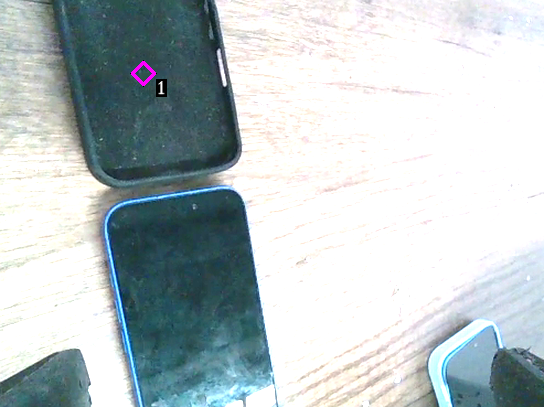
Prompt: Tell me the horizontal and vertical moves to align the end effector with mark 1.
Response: Left by 2.7 in; up by 1.9 in.

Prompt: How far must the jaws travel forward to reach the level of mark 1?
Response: 5.7 in.

